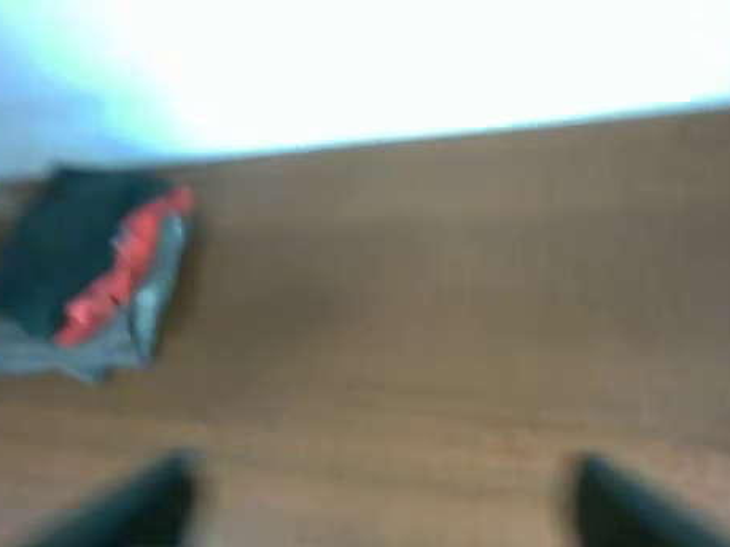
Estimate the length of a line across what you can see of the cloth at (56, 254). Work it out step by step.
Physical size ≈ 23.5 cm
Opposite edges: (9, 318), (117, 172)
Size in the image = sqrt((117 - 9)^2 + (318 - 172)^2) = 182 px
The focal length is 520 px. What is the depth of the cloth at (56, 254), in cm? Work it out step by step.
Distance = focal length * physical size / size in the image = 520 * 23.5 / 182 = 67.1 cm
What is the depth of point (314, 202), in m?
0.709
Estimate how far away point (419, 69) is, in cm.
63.9
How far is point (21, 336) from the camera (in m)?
0.662
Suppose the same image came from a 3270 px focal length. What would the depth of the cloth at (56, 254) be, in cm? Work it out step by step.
Distance = focal length * physical size / size in the image = 3270 * 23.5 / 182 = 422.2 cm
